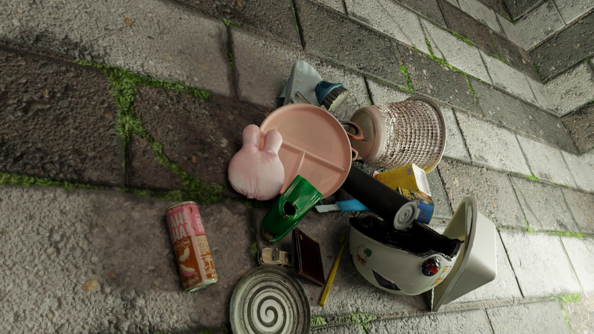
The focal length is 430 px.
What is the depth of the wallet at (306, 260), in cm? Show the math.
Edge pixels: (295, 227), (323, 286)
Real size across the view: about 13.5 cm
Size in the image = sqrt((323 - 295)^2 + (286 - 227)^2) = 65 px
Depth = focal length * real size / size in the image = 430 * 13.5 / 65 = 89.3 cm
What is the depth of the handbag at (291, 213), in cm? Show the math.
Edge pixels: (311, 184), (262, 237)
Real size across the view: about 14.6 cm
Size in the image = sqrt((311 - 262)^2 + (237 - 184)^2) = 72 px
Depth = focal length * real size / size in the image = 430 * 14.6 / 72 = 87.2 cm
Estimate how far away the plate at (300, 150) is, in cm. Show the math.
Edge pixels: (322, 108), (322, 198)
Real size across the view: about 20.5 cm
Size in the image = 198 - 108 = 90 px
Depth = focal length * real size / size in the image = 430 * 20.5 / 90 = 97.9 cm
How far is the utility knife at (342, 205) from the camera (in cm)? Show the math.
Edge pixels: (315, 208), (363, 204)
Real size across the view: about 11.7 cm
Size in the image = sqrt((363 - 315)^2 + (208 - 204)^2) = 48 px
Depth = focal length * real size / size in the image = 430 * 11.7 / 48 = 104.8 cm
